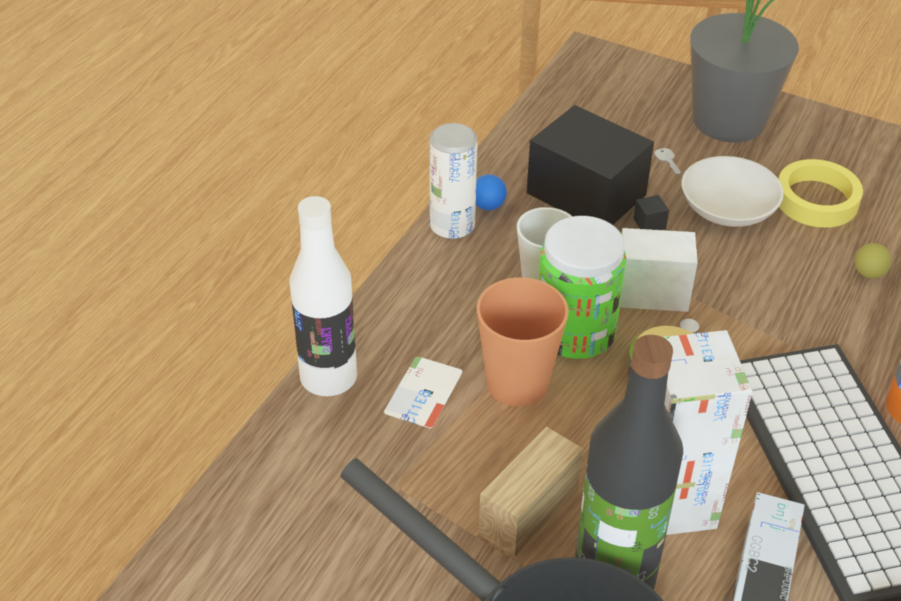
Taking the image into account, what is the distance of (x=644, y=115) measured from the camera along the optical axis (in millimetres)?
1691

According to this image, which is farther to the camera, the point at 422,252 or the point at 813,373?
the point at 422,252

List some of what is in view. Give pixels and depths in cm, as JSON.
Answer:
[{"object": "keyboard", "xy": [833, 465], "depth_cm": 125.8}, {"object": "cup", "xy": [520, 319], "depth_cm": 133.8}]

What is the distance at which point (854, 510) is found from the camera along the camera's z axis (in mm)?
1220

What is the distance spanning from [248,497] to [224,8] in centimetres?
203.9

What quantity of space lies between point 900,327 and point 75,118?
6.217 feet

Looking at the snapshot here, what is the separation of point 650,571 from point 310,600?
1.001 ft

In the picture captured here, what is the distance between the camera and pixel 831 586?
3.876 ft

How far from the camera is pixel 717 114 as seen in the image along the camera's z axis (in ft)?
5.32

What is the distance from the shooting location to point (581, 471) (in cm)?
127.2

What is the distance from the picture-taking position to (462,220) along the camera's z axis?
4.898 ft

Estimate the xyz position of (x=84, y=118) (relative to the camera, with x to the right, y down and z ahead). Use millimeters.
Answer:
(-776, -385, 2746)

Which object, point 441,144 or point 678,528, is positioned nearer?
point 678,528

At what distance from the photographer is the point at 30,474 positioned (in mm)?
2073

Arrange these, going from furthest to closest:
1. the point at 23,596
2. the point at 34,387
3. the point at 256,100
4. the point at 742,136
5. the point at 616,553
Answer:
the point at 256,100
the point at 34,387
the point at 23,596
the point at 742,136
the point at 616,553

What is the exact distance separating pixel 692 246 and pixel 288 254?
1.20 m

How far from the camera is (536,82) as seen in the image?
1.74m

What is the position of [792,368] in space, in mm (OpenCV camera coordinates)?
(357, 71, 1352)
